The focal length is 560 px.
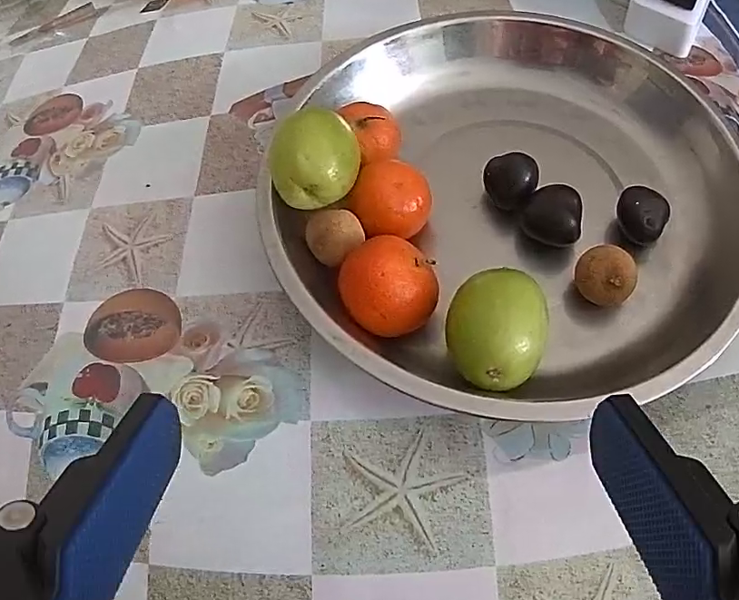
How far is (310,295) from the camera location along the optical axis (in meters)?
0.212

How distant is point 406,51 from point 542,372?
191 mm

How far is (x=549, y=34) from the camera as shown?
0.932 ft

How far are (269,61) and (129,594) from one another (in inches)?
12.26

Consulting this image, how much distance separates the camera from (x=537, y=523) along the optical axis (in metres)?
0.191

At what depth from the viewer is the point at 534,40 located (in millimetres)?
288

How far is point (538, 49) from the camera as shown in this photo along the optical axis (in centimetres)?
29.1

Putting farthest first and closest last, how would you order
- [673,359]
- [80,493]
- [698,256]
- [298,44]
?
[298,44]
[698,256]
[673,359]
[80,493]

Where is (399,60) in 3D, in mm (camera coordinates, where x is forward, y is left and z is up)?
(291, -17, 134)

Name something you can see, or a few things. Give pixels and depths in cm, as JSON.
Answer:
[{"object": "bowl", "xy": [566, 52], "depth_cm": 28.5}]

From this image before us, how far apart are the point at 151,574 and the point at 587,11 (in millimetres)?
425

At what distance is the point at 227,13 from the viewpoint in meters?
0.368

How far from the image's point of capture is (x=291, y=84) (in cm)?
31.9

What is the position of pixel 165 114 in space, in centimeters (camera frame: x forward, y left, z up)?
(32.1, 13.0, 11.4)

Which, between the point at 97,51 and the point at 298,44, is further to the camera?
the point at 97,51

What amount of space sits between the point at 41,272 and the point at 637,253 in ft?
1.020

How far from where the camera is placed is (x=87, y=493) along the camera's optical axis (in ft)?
0.253

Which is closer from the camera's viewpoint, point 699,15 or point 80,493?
point 80,493
